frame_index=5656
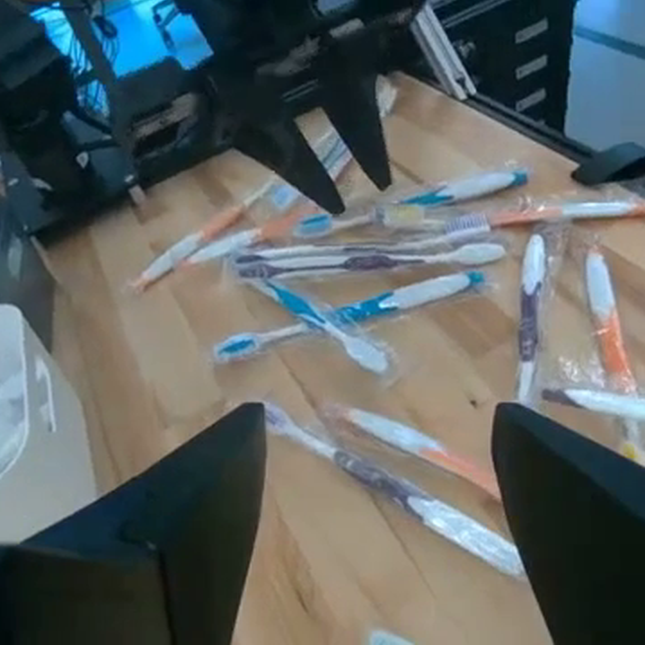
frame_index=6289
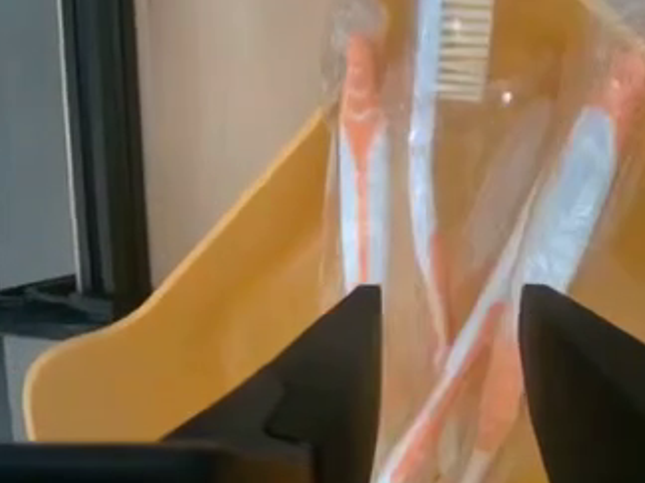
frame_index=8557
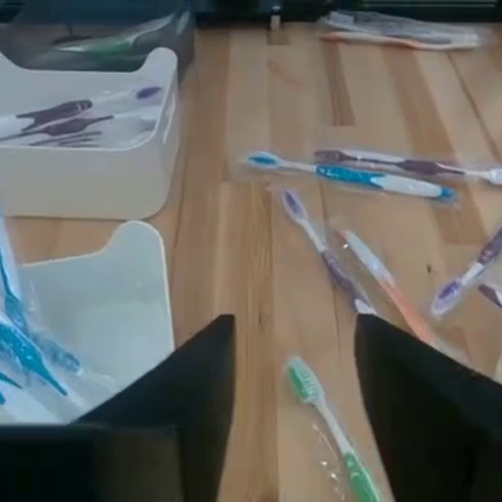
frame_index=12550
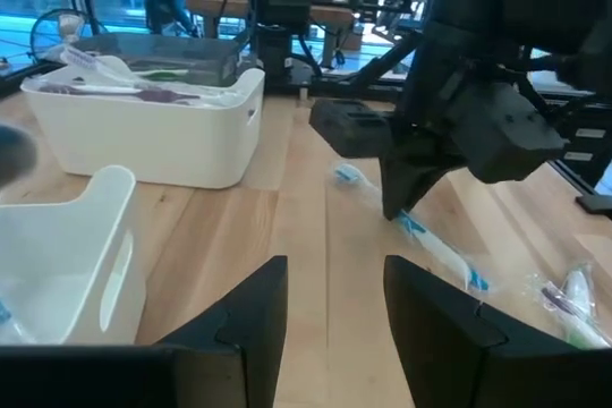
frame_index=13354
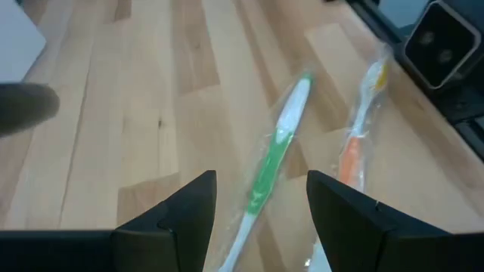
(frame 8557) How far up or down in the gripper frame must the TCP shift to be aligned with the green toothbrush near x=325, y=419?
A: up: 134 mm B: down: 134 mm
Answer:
B
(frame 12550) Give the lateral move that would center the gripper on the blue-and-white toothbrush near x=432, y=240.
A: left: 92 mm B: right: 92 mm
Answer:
B
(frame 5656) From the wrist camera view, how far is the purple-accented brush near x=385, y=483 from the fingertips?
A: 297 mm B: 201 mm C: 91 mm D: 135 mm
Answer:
B
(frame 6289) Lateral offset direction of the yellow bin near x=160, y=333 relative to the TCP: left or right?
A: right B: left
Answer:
B
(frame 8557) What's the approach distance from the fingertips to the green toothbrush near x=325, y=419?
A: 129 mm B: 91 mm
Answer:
A
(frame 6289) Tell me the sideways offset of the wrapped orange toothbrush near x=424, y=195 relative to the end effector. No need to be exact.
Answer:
left: 5 mm
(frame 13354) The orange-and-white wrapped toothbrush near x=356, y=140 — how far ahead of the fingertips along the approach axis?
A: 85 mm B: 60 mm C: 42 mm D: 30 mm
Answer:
B
